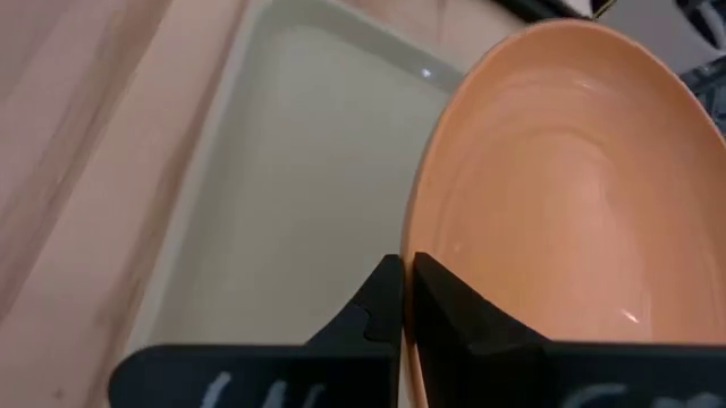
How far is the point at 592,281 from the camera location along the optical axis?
0.534 feet

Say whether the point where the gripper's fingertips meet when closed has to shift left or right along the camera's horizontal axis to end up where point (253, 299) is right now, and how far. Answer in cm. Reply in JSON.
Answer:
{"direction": "left", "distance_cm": 7.5}

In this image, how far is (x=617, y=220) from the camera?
172mm

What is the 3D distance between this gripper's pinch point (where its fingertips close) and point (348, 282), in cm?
14.3

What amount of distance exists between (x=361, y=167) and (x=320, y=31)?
12.7cm

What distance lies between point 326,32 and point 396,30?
0.210 feet

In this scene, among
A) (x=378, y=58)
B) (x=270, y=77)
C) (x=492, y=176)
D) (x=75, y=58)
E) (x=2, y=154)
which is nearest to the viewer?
(x=492, y=176)

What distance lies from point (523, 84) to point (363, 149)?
0.506 ft

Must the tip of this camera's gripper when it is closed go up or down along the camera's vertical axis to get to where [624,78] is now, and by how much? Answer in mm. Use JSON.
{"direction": "up", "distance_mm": 76}

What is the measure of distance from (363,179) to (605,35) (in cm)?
17.2

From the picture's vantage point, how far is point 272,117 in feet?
0.86

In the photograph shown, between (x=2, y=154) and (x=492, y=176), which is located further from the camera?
(x=2, y=154)

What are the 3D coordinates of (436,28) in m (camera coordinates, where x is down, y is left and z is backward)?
(-0.191, -0.078, -0.394)

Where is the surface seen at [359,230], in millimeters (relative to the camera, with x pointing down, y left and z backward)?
(18, 3, -265)

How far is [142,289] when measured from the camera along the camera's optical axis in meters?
0.17

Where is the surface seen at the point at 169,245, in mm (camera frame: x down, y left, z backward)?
(20, 101, -190)

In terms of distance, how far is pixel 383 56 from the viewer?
1.106 feet

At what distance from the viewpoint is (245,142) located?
24.6 centimetres

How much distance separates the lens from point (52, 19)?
0.22 meters

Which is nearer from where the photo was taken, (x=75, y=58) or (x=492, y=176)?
(x=492, y=176)

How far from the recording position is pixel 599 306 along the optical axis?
16.1 cm

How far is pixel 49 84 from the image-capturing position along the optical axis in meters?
0.20

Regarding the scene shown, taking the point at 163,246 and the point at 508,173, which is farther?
the point at 163,246

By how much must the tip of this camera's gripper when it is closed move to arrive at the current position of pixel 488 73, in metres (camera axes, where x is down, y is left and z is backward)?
(-0.068, -0.036, -0.029)

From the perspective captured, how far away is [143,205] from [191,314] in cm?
6.7

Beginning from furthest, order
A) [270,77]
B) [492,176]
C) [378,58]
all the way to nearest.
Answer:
[378,58] > [270,77] > [492,176]

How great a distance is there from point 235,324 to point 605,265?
0.625 feet
